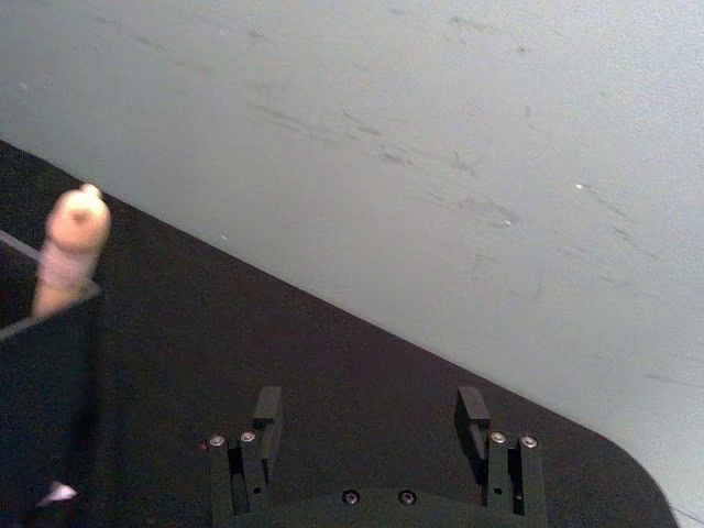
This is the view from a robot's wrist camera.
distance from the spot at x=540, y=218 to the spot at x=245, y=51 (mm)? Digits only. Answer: 310
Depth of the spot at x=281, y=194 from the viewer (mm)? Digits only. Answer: 445
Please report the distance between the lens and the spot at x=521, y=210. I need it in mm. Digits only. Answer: 381
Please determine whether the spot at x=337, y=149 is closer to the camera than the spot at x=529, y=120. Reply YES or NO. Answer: NO
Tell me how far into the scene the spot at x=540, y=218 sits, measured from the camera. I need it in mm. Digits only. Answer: 378
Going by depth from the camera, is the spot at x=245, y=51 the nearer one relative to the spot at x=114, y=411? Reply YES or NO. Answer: NO
